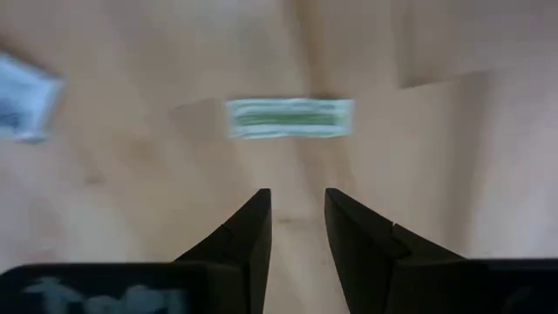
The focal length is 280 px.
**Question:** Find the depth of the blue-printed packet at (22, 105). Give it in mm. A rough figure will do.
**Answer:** 147 mm

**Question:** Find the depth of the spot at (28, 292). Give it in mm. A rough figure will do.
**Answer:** 34 mm

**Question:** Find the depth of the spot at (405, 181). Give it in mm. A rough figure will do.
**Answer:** 183 mm

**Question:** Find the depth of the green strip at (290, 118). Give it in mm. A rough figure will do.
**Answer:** 155 mm

